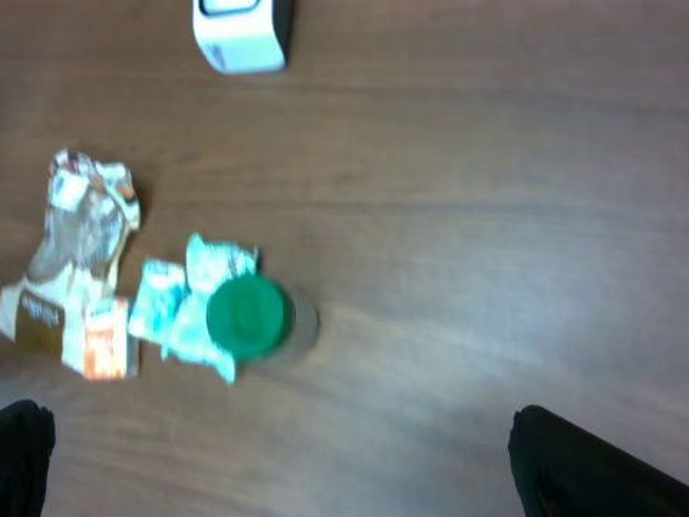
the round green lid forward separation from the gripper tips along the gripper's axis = 23 centimetres
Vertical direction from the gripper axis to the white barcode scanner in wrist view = up
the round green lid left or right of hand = left
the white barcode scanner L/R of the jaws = left
